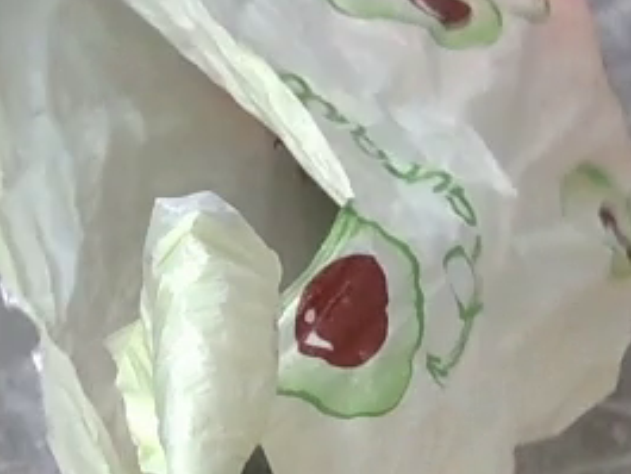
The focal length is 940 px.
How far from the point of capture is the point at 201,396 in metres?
0.11

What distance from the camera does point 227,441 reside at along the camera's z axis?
110 mm

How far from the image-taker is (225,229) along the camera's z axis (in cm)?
11.7

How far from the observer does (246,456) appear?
0.376 feet

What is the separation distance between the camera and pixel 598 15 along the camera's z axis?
50.4cm

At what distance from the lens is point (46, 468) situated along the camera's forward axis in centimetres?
46.8

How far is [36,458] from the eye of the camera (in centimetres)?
47.1
